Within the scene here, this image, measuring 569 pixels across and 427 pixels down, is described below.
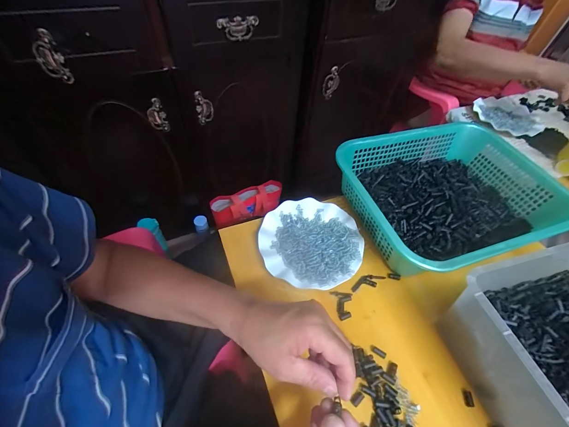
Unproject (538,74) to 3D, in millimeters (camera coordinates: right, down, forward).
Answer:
(635, -348, 681)

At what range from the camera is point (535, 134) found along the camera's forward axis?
75.6 centimetres

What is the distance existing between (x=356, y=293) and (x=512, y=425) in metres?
0.242

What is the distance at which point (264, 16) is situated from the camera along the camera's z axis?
1.967ft

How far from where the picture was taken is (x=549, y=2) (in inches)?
43.47

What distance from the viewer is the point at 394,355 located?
1.314 ft

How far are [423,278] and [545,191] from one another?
312 millimetres

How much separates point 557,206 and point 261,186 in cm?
74.2

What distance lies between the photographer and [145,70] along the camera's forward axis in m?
0.577

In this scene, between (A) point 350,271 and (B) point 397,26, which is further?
(B) point 397,26

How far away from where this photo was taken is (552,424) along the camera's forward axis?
0.321 metres

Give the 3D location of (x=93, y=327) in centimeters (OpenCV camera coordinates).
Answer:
(-23.2, 13.8, 33.1)

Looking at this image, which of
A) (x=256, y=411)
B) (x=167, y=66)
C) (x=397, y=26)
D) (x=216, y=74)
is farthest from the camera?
(x=397, y=26)

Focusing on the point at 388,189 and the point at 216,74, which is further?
the point at 216,74

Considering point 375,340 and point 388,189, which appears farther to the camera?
point 388,189

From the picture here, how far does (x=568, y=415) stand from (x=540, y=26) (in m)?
1.637

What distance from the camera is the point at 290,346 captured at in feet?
0.850

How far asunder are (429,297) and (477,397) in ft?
0.462

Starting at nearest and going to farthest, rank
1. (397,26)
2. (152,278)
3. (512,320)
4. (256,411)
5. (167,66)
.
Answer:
1. (152,278)
2. (512,320)
3. (256,411)
4. (167,66)
5. (397,26)

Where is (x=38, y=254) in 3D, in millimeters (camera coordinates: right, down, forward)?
(-224, 37, 248)

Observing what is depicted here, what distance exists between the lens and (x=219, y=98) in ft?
2.317

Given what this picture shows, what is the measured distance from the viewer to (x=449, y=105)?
2.873 feet

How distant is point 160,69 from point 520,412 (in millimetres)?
820
